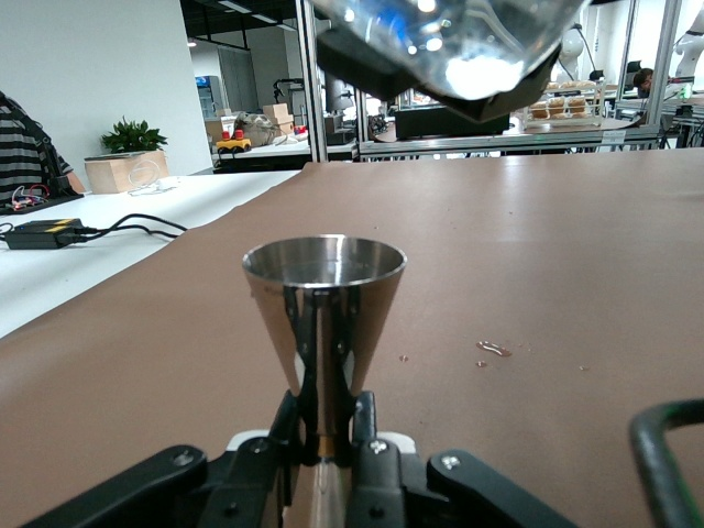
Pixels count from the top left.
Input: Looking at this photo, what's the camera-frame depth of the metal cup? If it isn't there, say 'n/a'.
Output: Approx. 4.1 inches.
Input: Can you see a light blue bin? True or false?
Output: False.
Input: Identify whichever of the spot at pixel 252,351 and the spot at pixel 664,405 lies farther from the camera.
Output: The spot at pixel 252,351.
